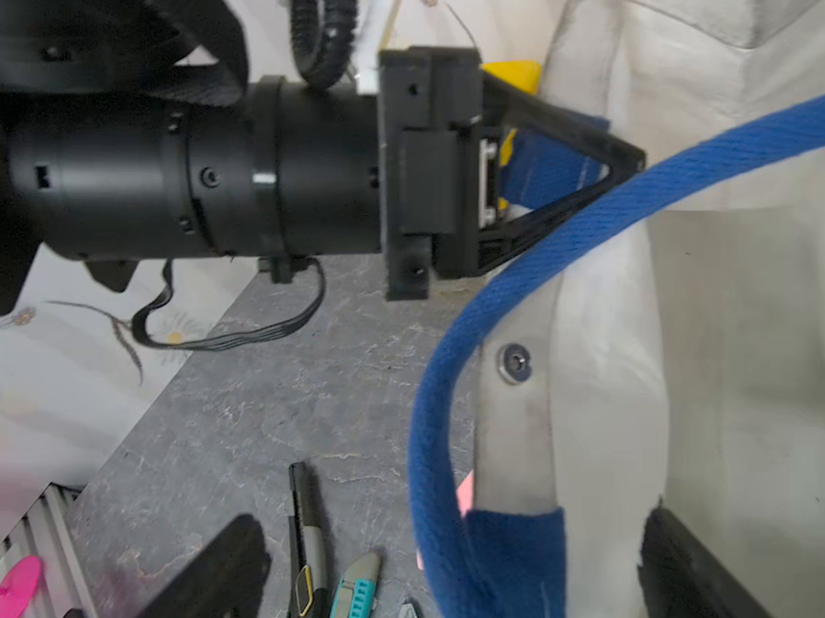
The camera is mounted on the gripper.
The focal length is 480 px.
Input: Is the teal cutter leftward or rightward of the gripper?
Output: Left
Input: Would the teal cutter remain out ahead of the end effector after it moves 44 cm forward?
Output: No
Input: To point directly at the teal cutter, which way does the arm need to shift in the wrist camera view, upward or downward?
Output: Down
